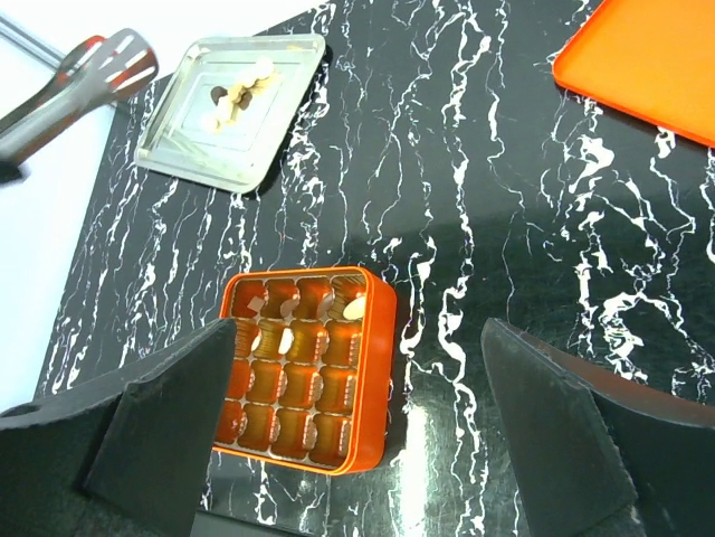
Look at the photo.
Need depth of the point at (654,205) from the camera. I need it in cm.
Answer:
Depth: 35.8 centimeters.
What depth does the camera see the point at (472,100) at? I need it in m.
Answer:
Its depth is about 0.476 meters.
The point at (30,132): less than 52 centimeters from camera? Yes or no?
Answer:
yes
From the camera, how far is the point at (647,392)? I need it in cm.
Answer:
Estimated at 8.3 centimeters.
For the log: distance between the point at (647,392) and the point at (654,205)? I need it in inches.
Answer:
The distance is about 13.5 inches.
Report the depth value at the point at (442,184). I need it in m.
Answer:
Roughly 0.462 meters from the viewpoint.
